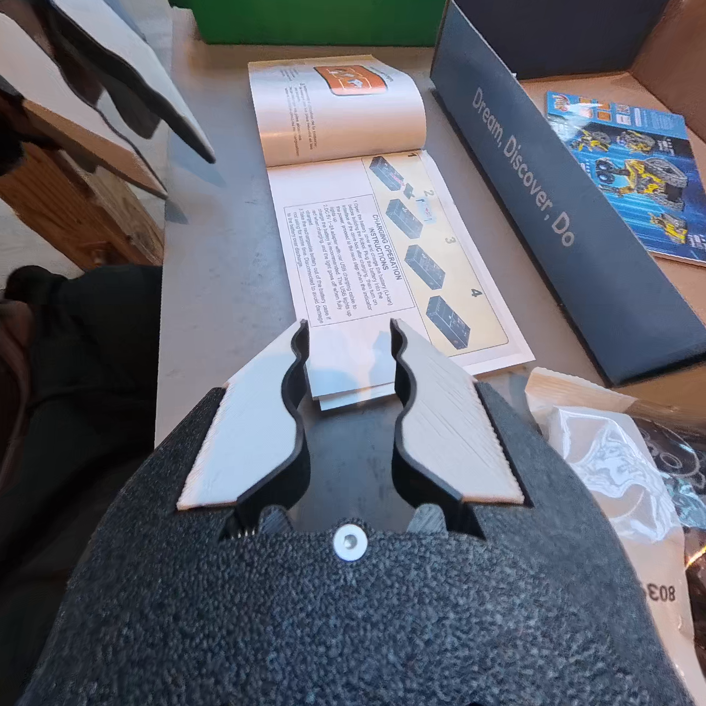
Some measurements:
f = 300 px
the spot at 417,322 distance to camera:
18.5cm.
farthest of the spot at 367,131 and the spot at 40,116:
The spot at 367,131.
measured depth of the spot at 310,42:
30.9cm.
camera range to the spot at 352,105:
22.1cm.
